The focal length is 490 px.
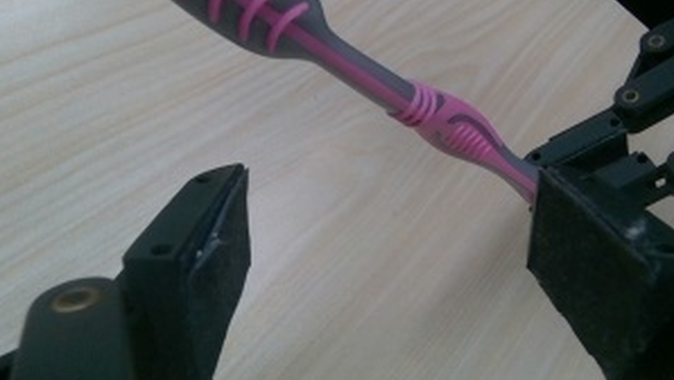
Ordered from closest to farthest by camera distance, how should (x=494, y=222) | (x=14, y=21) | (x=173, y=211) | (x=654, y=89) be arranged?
(x=173, y=211) < (x=654, y=89) < (x=14, y=21) < (x=494, y=222)

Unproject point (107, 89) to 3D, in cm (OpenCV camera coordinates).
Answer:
(-10.3, -4.5, 21.7)

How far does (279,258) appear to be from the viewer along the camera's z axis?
0.210 metres

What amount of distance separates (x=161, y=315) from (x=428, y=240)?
18.3cm

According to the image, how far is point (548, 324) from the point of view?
242mm

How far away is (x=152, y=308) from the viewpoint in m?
0.070

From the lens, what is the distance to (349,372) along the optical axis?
20.0cm

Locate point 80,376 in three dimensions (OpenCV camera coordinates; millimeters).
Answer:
(-29, 21, 55)

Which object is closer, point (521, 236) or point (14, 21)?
point (14, 21)

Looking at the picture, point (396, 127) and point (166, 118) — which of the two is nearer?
point (166, 118)

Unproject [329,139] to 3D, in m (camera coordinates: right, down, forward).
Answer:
(-0.004, -0.026, 0.246)

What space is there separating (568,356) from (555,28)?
0.241m

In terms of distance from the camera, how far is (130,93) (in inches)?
8.67

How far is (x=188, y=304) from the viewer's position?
0.233 feet

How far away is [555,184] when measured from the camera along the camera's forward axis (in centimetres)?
9.1

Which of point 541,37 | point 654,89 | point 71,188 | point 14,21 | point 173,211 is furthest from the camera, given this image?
point 541,37

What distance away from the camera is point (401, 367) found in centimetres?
20.8

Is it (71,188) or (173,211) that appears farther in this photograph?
(71,188)

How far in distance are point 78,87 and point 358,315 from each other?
158mm

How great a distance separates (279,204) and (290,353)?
6.4cm

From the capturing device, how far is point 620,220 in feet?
0.251

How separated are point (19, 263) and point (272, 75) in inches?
5.48

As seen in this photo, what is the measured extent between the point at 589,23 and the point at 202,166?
1.080ft
